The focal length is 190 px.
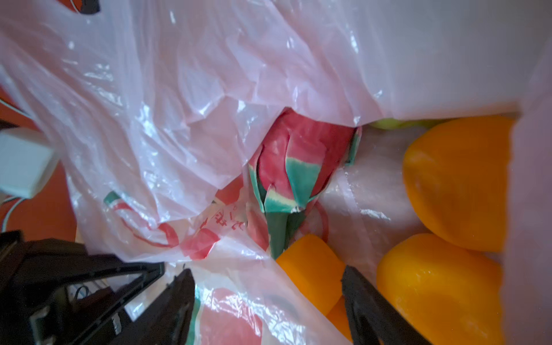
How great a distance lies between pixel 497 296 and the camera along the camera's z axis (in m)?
0.105

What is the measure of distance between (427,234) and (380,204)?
0.047 m

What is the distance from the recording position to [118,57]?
7.7 cm

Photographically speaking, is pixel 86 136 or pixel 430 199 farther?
pixel 430 199

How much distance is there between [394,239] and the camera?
17.0 cm

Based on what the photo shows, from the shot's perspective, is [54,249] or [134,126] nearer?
[134,126]

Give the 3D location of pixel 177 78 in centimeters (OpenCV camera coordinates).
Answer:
(-3.8, -3.5, 8.0)

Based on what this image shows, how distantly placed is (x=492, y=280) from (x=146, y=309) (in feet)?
0.560

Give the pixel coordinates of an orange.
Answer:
(311, 269)

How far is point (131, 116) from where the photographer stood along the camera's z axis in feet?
0.268

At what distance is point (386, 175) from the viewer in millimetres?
177

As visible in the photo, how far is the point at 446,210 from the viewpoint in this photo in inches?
4.51

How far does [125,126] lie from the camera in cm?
8.9

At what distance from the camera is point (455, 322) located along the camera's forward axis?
0.110 m

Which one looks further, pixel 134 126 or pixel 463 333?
pixel 463 333

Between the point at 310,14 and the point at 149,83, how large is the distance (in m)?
0.066

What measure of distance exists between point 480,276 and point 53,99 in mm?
229

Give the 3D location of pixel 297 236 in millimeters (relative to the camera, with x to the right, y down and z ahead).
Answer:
(30, 68, 211)
